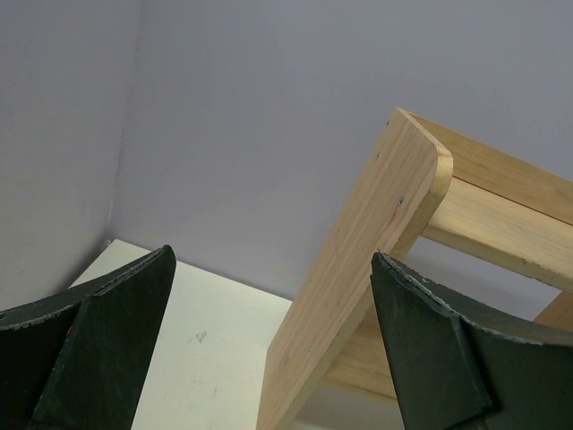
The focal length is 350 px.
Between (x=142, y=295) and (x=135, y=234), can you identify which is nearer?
(x=142, y=295)

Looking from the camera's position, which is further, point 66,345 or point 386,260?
point 386,260

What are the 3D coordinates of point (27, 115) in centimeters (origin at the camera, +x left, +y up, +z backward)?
(28.6, 11.4, -38.5)

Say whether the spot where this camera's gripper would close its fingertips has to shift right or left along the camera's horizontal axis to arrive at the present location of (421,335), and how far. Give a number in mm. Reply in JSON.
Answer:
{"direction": "right", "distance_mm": 43}

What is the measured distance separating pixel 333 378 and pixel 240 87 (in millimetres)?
471

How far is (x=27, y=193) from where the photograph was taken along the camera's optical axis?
434mm

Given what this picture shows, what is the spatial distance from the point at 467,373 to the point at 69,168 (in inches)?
22.71

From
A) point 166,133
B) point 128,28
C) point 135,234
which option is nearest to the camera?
point 128,28

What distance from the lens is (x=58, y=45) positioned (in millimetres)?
396

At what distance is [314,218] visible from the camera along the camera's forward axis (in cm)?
70.4

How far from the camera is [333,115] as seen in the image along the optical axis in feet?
1.991

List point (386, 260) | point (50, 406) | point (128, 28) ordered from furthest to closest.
1. point (128, 28)
2. point (386, 260)
3. point (50, 406)

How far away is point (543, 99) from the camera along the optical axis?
56.6 cm

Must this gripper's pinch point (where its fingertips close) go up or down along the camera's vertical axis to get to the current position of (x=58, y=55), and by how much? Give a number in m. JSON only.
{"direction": "up", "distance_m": 0.205}

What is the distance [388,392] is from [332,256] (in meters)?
0.172

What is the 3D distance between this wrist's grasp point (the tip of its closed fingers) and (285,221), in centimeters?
56.5

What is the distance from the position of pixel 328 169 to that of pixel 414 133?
1.030 ft

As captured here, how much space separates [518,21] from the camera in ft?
1.698

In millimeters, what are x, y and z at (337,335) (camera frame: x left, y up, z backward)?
(-52, -119, -354)

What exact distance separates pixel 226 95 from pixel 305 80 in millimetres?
140

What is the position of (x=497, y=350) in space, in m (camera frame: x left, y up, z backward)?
(-0.038, -0.024, -0.062)

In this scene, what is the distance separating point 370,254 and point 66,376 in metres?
0.298

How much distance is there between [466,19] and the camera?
52.2 cm

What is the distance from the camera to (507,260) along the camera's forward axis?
0.297m

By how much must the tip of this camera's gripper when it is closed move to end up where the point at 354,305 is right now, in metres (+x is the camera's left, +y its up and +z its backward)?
(-0.072, -0.067, -0.189)

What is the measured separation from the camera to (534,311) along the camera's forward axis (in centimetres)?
77.2

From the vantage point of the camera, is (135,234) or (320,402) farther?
(135,234)
